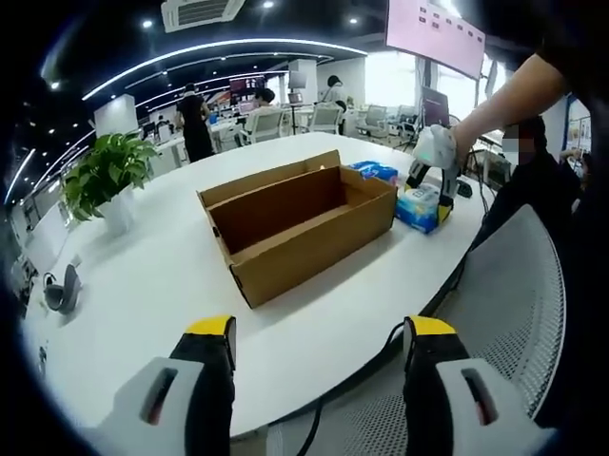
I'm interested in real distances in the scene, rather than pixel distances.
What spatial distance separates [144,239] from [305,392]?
52.1cm

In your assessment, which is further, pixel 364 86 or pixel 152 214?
pixel 364 86

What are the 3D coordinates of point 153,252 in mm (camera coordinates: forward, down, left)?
(350, 49, 376)

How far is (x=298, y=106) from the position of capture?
3391 millimetres

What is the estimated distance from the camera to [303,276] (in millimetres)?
282

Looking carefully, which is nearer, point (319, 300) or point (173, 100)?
point (319, 300)

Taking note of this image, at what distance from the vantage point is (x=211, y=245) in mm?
364

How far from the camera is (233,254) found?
1.126ft

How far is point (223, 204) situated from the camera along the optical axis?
0.31m

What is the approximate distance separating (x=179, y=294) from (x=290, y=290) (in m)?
0.19

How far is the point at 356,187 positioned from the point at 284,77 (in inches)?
274.87

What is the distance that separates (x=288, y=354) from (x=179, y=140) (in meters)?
3.47

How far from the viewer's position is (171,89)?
145.09 inches

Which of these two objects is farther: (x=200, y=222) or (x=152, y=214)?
(x=152, y=214)

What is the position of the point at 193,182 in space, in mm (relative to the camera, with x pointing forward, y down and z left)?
(662, -188, 478)

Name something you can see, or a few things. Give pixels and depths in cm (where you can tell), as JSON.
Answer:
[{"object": "potted plant", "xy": [104, 181]}, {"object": "white table", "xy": [133, 304]}, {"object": "pack", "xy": [417, 207], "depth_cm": 35.7}, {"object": "open brown cardboard shoe box", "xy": [295, 219], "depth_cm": 40.4}]

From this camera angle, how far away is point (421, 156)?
0.30 metres

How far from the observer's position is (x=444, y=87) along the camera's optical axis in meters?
2.85
